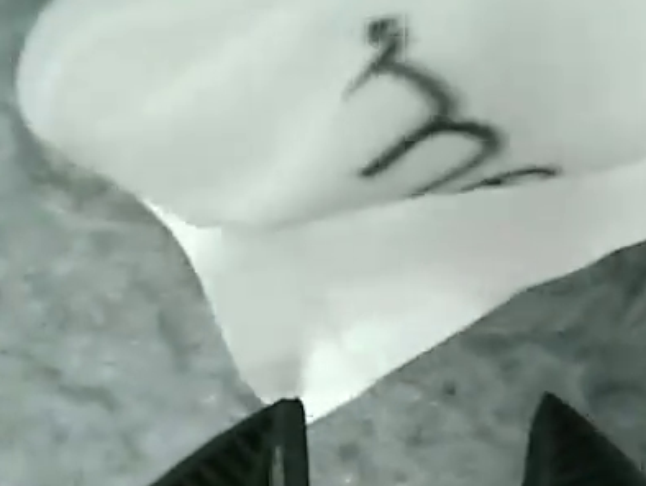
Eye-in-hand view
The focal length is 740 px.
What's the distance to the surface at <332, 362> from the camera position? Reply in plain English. The distance between the lens and the surface at <332, 362> is 0.156 metres.
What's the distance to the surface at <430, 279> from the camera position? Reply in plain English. The distance between the lens and the surface at <430, 279> is 0.148 metres.
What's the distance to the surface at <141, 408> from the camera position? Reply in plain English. The distance between the lens and the surface at <141, 408> is 0.162 metres.
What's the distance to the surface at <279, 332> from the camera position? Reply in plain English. The distance between the lens and the surface at <279, 332> is 0.152 metres.
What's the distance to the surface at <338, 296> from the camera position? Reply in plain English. The distance between the lens and the surface at <338, 296> is 0.148 metres.
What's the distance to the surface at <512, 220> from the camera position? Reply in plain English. The distance between the lens and the surface at <512, 220> is 0.142 metres.
